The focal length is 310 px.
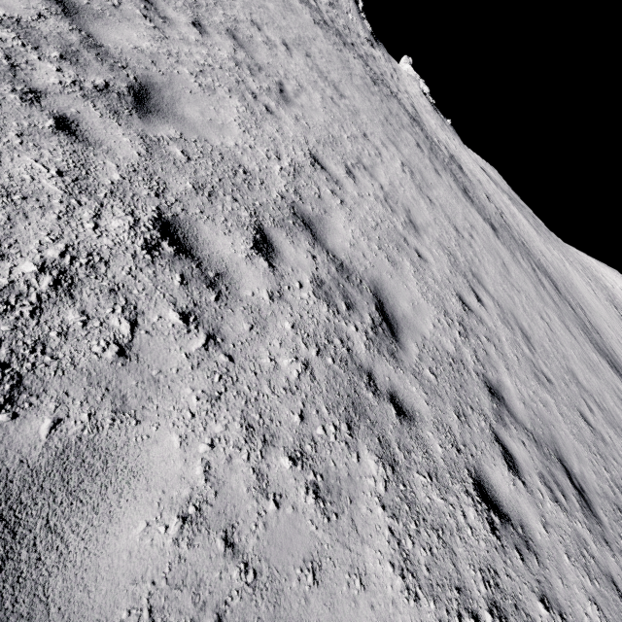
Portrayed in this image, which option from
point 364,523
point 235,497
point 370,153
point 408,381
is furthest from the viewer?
point 370,153

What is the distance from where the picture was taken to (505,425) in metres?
4.59

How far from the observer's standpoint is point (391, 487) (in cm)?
260

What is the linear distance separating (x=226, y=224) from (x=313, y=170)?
2.96 m

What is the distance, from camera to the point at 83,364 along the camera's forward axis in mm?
1773

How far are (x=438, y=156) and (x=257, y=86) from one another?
1208 cm

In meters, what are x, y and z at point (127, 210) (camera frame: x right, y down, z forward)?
(-1.55, -0.85, 2.63)

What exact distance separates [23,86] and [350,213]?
4303 millimetres

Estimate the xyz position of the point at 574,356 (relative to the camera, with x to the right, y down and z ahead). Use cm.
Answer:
(862, 148, 1016)

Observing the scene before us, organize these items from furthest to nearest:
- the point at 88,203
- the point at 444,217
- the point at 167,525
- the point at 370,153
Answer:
1. the point at 444,217
2. the point at 370,153
3. the point at 88,203
4. the point at 167,525

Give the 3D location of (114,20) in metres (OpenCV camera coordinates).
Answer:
(-2.81, -4.14, 4.44)

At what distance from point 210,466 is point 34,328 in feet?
4.16

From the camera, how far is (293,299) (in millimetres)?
3277

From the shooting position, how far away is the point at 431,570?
2.36 meters

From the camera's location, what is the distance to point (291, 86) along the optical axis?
7.61m

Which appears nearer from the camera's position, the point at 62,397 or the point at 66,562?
the point at 66,562

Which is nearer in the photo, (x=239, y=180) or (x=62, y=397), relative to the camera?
(x=62, y=397)

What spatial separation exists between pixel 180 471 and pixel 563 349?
11740 millimetres

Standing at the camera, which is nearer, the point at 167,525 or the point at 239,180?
the point at 167,525

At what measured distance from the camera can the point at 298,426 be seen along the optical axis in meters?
2.40

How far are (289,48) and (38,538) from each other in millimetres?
11979

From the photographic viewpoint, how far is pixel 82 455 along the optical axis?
5.06 ft

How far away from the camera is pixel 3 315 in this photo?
169cm
